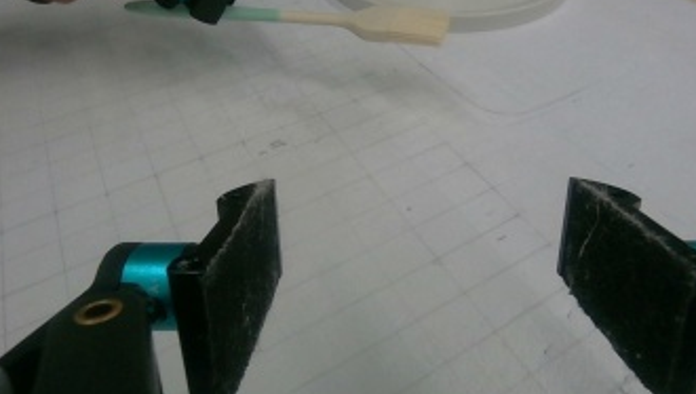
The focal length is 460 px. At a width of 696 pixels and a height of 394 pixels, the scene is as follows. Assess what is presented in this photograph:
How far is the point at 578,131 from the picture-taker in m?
0.247

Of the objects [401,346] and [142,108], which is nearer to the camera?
[401,346]

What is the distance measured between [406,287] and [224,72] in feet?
0.635

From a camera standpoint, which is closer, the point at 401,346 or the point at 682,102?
the point at 401,346

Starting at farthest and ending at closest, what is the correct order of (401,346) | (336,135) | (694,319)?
(336,135) > (401,346) > (694,319)

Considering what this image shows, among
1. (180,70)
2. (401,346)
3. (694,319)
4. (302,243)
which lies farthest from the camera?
(180,70)

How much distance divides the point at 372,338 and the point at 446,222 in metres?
0.066

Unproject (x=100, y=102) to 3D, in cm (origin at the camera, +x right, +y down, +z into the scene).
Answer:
(-15.2, -5.8, 28.8)

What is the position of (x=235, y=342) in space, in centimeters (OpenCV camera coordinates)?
(-1.9, 2.5, 7.9)

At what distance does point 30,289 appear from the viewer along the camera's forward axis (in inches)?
7.93

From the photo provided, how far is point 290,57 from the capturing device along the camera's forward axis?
310 mm

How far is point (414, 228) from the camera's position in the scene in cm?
21.0

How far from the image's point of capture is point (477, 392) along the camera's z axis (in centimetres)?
16.1

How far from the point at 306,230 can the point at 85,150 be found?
0.140 meters

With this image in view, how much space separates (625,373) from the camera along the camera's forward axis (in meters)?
0.161

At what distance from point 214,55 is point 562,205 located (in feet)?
0.792

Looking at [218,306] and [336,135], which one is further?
[336,135]

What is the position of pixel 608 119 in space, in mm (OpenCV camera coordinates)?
(149, -45, 253)

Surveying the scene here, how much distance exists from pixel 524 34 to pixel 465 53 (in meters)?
0.051

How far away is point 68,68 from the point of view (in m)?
0.316

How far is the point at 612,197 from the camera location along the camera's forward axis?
0.289ft

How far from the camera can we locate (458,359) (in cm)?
16.9

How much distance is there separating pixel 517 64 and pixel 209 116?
7.74 inches
